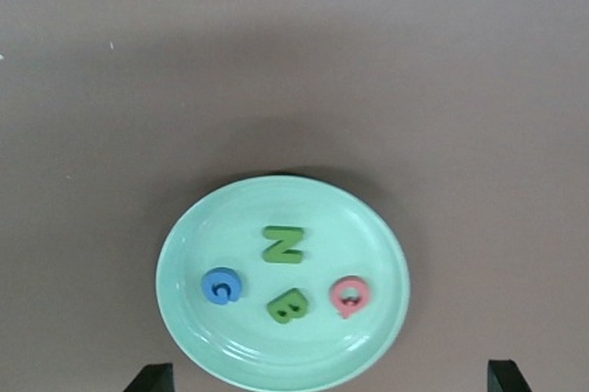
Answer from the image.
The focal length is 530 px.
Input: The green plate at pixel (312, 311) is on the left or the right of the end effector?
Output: Left, that's it.
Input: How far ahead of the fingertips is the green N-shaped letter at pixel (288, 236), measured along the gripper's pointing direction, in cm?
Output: Around 25.9 centimetres to go.
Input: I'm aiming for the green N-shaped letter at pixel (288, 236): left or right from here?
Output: Looks like left.
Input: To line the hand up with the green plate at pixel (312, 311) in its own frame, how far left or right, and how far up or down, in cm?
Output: Go 3.2 centimetres left and 8.8 centimetres down.
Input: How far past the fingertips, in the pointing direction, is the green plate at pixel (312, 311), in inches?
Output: Roughly 11.0 inches ahead of the tips.
